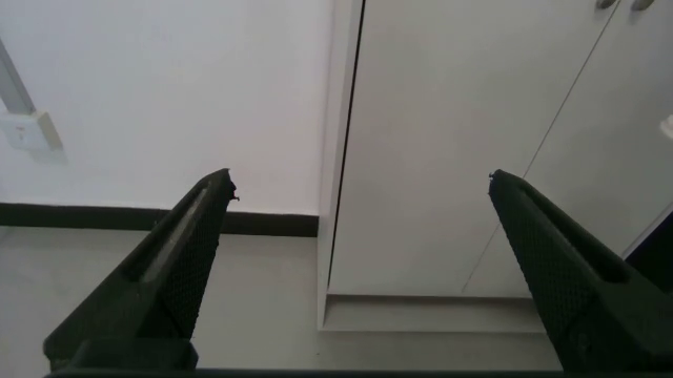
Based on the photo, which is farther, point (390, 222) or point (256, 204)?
point (256, 204)

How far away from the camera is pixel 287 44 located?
0.557 meters

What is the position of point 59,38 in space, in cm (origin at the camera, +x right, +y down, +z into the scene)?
(-44.1, -24.4, 53.3)

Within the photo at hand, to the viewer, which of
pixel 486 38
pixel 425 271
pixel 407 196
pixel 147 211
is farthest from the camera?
pixel 147 211

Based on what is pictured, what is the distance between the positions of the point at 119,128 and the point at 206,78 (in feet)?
0.658

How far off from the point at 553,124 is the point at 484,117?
0.284 ft

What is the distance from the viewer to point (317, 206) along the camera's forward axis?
756mm

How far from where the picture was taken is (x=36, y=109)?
1.948 feet

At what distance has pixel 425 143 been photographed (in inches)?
15.35

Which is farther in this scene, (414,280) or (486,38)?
(414,280)

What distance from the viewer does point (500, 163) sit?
0.418 meters

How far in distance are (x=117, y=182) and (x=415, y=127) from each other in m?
0.624

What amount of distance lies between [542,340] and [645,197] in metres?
0.373

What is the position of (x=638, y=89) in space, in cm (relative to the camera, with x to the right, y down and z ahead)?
(33.1, -11.2, 36.7)

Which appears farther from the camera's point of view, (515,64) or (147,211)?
(147,211)

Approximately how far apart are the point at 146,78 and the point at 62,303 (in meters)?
0.454

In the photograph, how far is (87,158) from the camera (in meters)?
0.655

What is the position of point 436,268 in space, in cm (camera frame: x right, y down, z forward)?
(16.0, 12.2, 54.1)

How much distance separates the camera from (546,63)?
13.46 inches

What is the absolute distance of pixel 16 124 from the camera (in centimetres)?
58.3

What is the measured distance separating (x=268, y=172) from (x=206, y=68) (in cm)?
22.7

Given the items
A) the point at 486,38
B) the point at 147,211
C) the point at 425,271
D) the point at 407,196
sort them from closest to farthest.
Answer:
the point at 486,38, the point at 407,196, the point at 425,271, the point at 147,211

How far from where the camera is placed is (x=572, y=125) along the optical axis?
0.389 m
